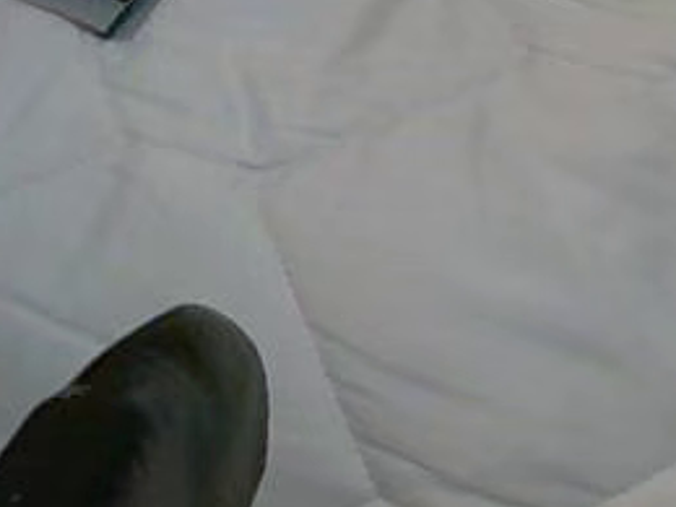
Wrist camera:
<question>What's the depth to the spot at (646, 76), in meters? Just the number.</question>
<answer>0.306</answer>
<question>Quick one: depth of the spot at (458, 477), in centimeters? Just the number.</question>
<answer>26.3</answer>
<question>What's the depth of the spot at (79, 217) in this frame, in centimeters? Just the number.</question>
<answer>29.0</answer>
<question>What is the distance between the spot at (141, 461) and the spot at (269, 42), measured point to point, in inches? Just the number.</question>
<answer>10.0</answer>
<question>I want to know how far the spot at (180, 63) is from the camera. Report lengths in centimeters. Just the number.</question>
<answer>30.9</answer>
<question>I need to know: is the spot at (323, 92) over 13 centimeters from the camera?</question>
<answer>Yes.</answer>
